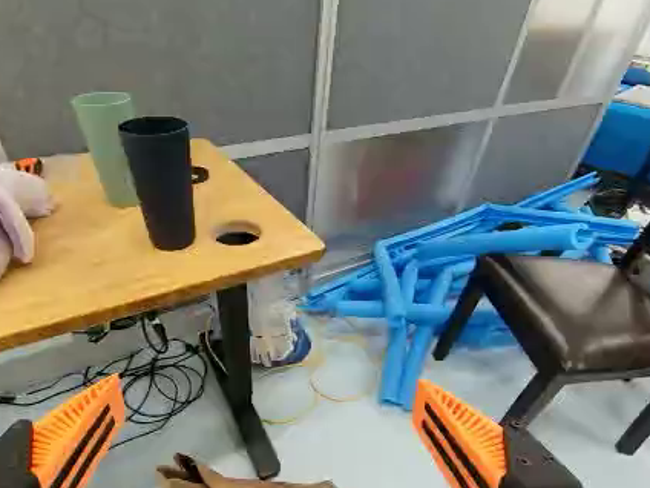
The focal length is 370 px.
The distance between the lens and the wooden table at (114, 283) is 45 cm.
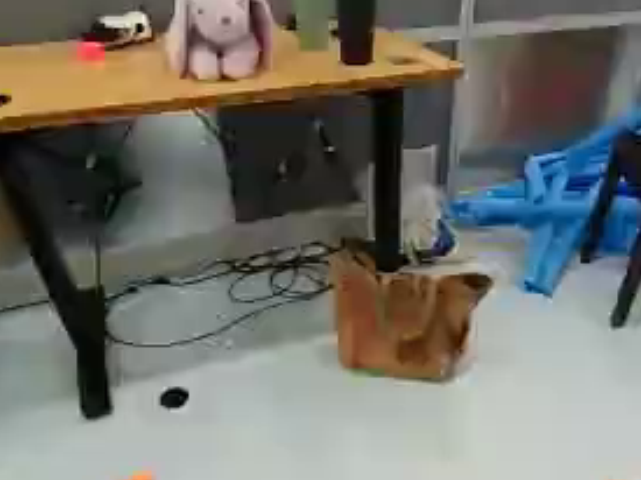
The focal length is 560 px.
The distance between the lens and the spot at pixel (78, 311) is 146 cm.
